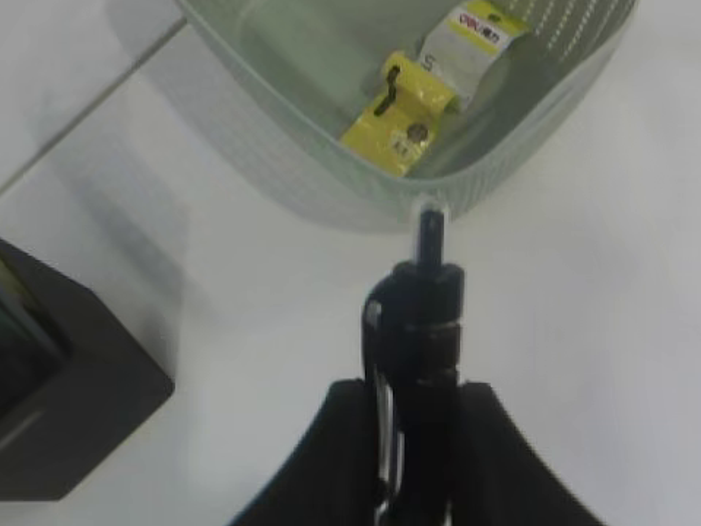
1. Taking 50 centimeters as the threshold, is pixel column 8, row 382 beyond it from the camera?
No.
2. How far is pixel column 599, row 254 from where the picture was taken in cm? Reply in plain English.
Pixel column 599, row 254 is at a depth of 35.1 centimeters.
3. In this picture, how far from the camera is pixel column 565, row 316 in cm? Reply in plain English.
Pixel column 565, row 316 is at a depth of 34.4 centimeters.
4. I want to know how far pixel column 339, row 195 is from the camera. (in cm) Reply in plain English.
The photo places pixel column 339, row 195 at a depth of 37.7 centimeters.
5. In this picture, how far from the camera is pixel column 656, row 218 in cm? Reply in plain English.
In this image, the depth of pixel column 656, row 218 is roughly 35.2 centimeters.
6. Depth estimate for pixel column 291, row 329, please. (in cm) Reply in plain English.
The depth of pixel column 291, row 329 is 36.0 centimeters.
